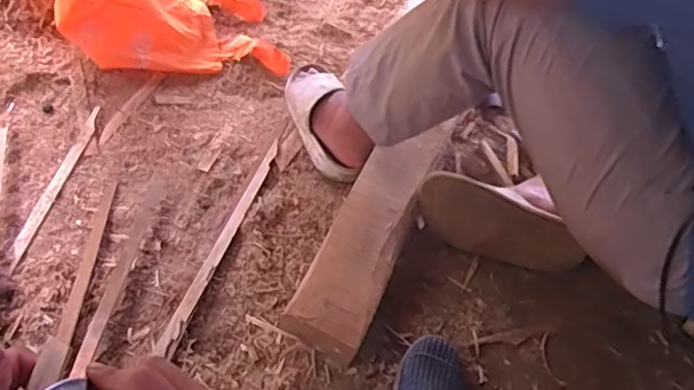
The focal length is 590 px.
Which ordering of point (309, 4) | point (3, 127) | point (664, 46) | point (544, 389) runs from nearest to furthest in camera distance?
point (664, 46)
point (544, 389)
point (3, 127)
point (309, 4)

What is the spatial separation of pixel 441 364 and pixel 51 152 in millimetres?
795

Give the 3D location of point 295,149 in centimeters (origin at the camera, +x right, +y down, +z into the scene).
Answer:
(-10.8, -9.2, 118.8)

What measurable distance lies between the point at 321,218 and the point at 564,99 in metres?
0.475

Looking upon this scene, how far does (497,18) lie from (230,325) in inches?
22.64

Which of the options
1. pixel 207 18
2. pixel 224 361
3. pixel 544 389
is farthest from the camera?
pixel 207 18

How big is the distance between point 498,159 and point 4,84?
1004mm

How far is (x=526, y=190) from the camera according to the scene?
3.804ft

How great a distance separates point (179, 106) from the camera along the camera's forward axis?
1225 mm

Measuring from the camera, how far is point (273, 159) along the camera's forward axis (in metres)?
1.146

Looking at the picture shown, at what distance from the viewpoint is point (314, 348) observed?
0.902 metres

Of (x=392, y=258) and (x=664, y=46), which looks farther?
(x=392, y=258)

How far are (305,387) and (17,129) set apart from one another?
73.3cm

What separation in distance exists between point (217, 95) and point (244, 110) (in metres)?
0.078

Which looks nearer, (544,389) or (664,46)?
(664,46)

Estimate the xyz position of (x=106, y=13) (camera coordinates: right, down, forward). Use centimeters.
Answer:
(-49.4, -37.2, 116.0)

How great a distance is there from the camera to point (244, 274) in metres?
0.967

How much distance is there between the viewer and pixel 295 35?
1.468 meters

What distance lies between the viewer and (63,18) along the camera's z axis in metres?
1.111

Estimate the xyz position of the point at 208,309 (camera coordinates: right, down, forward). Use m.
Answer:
(-0.224, 0.182, 0.919)

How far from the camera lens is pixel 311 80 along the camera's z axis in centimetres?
121.7

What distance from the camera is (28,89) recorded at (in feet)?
3.687

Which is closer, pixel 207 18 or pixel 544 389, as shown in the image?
pixel 544 389
